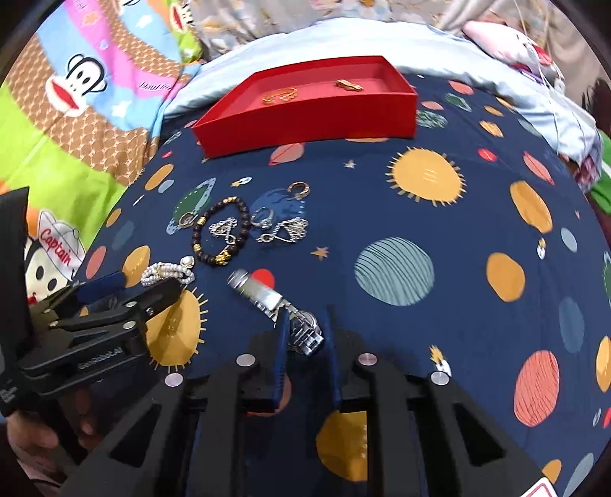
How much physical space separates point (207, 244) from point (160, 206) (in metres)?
0.115

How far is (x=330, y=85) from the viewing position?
1.073ft

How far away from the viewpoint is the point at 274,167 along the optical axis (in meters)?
0.218

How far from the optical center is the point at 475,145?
0.185 meters

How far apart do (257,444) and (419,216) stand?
0.180 meters

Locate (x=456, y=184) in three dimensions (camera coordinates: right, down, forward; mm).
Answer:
(125, -61, 162)

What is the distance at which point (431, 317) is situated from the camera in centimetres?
11.8

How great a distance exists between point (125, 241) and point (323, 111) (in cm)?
26.0

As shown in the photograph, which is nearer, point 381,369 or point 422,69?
point 381,369

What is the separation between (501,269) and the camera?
0.119 meters

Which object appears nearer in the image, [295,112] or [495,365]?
[495,365]

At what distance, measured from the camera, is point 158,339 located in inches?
5.71

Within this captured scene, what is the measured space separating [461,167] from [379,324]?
0.163 meters

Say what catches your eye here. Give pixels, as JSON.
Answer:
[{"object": "silver watch", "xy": [282, 302]}]

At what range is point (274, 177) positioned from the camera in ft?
0.689

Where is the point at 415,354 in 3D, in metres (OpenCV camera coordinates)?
(0.058, 0.052, 0.110)

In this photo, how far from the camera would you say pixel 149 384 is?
126 mm

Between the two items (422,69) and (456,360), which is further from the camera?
(422,69)
